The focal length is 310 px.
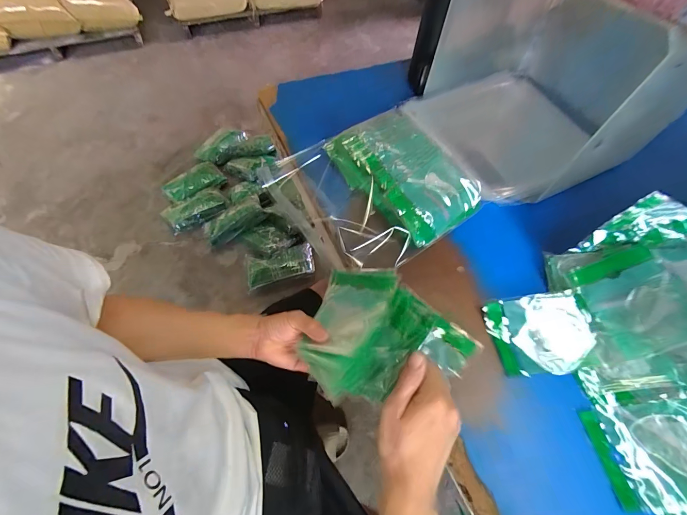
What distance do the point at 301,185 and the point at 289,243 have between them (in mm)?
755

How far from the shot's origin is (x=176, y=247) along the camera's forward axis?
1.360m

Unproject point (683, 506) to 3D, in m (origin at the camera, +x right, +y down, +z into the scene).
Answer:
(0.375, 0.275, 0.338)

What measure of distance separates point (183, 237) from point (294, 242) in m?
0.513

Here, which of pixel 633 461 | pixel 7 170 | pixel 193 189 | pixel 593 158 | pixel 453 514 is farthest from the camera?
pixel 7 170

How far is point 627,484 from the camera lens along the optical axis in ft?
1.156

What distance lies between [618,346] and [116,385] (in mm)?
579

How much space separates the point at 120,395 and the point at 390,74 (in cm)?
76.9

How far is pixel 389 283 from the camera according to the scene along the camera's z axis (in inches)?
16.39

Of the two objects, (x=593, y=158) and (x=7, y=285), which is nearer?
(x=7, y=285)

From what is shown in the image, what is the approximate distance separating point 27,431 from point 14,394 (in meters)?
0.025

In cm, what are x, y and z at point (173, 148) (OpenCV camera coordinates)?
(-94.5, -60.9, 170.8)

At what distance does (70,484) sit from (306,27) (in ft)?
8.990

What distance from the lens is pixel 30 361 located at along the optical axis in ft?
0.698

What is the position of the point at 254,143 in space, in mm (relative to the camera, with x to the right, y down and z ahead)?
(-455, -578, 1561)

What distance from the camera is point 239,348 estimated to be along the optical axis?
0.434 metres

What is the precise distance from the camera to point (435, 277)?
0.490m

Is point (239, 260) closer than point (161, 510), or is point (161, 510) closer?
point (161, 510)

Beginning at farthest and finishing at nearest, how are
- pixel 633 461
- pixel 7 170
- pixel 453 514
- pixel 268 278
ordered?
pixel 7 170, pixel 268 278, pixel 453 514, pixel 633 461

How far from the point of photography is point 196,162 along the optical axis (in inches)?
62.58

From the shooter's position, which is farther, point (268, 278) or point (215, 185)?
point (215, 185)

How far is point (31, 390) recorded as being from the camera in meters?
0.203

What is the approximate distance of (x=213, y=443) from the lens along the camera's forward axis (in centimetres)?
35.6
